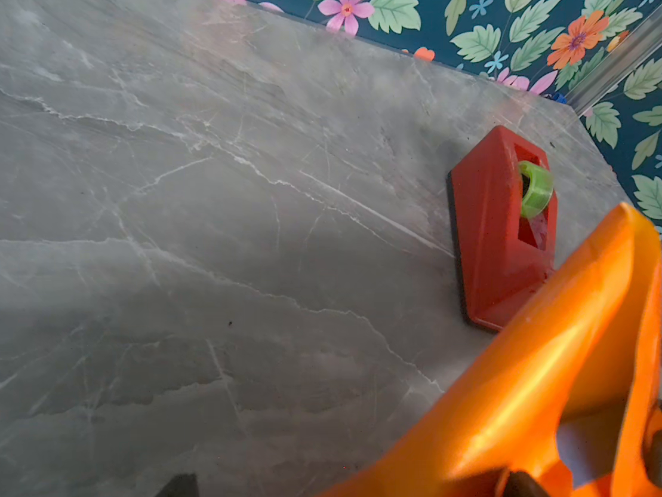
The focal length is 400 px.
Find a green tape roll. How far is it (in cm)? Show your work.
Position in the image: (541, 187)
Edge pixels: (535, 165), (537, 214)
Apparent size = √((537 - 535)² + (214 - 165)²) = 49 px
Real size ≈ 3.6 cm
Depth = focal length × real size / apparent size = 400 × 3.6 / 49 = 29.4 cm
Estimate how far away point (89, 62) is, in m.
0.254
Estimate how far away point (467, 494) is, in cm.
8.6
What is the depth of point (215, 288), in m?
0.226
